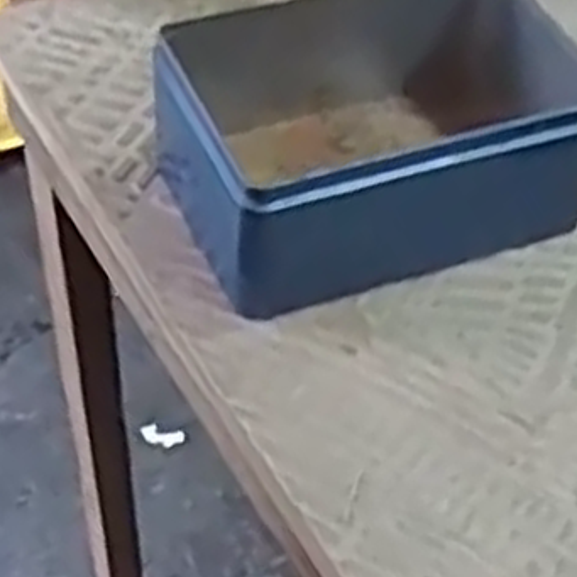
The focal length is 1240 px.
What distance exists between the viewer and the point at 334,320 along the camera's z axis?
0.443 m

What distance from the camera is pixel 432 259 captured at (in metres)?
0.456

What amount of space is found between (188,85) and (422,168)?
10.2 centimetres

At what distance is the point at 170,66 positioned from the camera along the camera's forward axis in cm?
46.2

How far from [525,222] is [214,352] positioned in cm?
13.0

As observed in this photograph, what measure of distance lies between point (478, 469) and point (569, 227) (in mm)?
123

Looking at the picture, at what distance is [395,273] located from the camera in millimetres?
453

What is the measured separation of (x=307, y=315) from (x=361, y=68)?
4.83 inches

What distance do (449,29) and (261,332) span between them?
6.36 inches

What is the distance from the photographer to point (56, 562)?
1.300 meters

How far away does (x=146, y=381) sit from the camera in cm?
144.4

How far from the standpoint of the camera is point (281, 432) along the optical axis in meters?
0.406

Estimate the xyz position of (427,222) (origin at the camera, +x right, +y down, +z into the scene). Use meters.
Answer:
(0.049, -0.023, 0.441)

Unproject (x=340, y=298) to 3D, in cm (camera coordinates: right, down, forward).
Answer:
(1.9, 0.4, 44.9)

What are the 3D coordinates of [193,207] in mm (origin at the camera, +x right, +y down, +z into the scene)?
(-36, -31, 478)

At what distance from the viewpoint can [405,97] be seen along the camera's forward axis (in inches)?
20.91

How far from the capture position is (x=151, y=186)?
1.590ft
